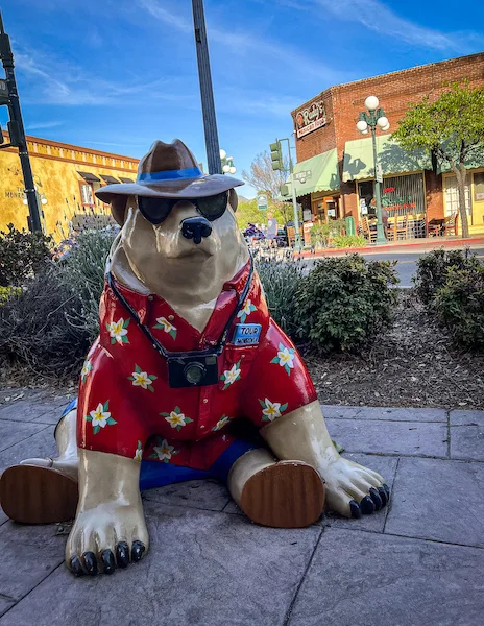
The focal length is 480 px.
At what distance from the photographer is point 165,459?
2016mm

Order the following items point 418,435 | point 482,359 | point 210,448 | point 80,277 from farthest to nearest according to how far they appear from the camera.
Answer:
point 80,277
point 482,359
point 418,435
point 210,448

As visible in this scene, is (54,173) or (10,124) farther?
(54,173)

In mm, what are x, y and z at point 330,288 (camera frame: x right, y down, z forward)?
(672, -187, 3678)

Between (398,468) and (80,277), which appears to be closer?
(398,468)

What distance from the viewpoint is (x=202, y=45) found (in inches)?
197

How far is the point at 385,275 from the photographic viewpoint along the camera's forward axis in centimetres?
395

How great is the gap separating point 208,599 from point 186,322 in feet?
2.72

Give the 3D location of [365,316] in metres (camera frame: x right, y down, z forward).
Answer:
(0.92, 0.03, 3.58)

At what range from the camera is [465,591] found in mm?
1317

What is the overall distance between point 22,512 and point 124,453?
501 mm

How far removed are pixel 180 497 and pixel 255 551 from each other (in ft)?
1.69

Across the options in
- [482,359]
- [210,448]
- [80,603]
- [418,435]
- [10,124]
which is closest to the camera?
[80,603]

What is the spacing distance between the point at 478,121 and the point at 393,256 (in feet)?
19.6

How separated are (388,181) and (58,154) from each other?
1708 cm

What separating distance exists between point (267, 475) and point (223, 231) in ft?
2.78

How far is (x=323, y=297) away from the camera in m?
3.73

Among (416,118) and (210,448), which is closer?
(210,448)

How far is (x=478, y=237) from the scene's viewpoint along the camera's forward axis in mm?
15727

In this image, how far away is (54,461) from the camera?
6.23 ft

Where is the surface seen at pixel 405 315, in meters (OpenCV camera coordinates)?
(1.62, 0.03, 4.79)

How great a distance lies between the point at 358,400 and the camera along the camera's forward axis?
122 inches

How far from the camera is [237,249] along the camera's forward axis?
1709mm
